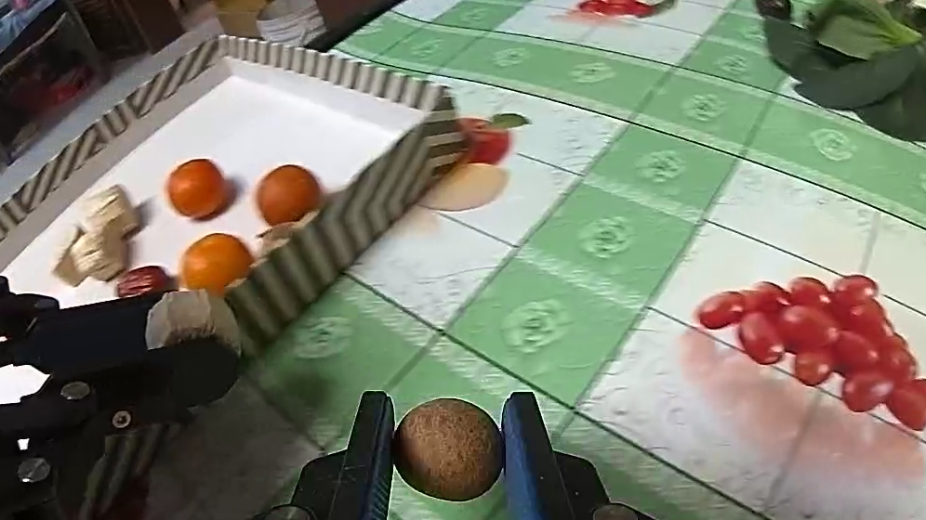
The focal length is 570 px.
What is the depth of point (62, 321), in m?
0.138
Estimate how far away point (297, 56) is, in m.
0.314
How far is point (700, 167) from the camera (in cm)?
22.7
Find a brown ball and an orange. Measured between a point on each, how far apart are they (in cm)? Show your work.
Brown ball: pixel (450, 447), depth ≈ 10.9 cm
Orange: pixel (197, 190), depth ≈ 26.8 cm
Difference across the image ≈ 14.3 cm
Depth difference = 26.8 - 10.9 = 15.9 cm
Total distance = √(difference across the image² + depth difference²) = √(14.3² + 15.9²) = 21.4 cm
